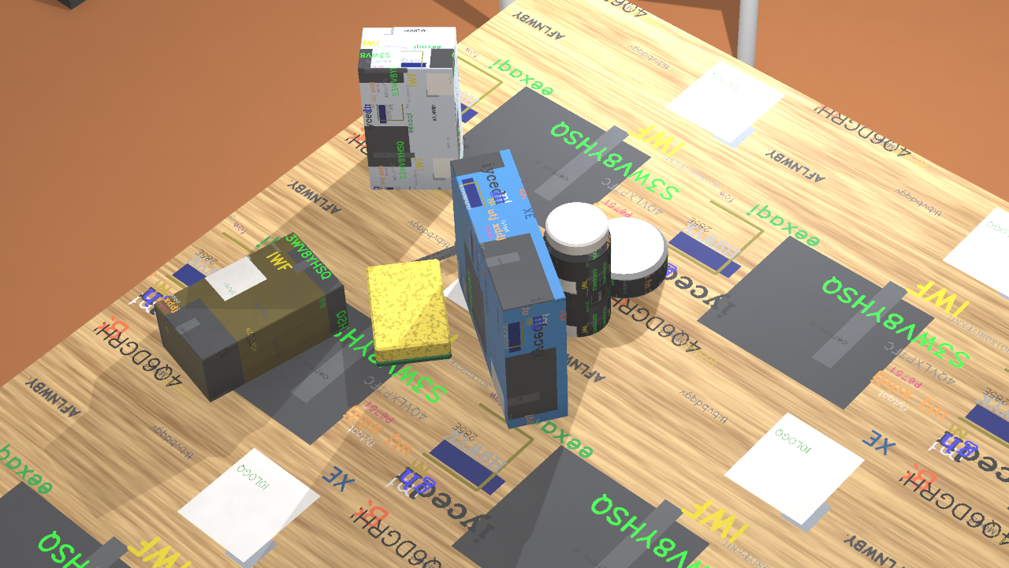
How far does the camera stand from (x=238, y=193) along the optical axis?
3296 mm

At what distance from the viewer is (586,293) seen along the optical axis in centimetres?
205.8

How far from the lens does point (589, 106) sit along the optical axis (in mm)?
2334

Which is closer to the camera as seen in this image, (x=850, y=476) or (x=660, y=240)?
(x=850, y=476)

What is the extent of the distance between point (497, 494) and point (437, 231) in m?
0.340

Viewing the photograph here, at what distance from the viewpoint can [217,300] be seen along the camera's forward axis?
6.807 ft

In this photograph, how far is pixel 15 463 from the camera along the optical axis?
202.7 centimetres

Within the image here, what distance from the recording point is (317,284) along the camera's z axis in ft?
6.841

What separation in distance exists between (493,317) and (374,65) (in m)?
0.315

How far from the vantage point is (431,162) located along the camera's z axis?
2226 mm

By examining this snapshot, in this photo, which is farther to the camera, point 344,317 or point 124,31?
point 124,31

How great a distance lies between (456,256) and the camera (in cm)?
214.1

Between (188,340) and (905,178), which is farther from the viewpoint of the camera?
(905,178)

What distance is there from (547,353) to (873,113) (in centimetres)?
153.1

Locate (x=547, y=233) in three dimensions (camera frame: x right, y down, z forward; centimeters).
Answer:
(4.0, -4.6, 203.0)

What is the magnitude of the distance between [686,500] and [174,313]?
0.512 meters

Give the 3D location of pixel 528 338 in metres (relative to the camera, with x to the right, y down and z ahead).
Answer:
(0.021, 0.048, 1.950)
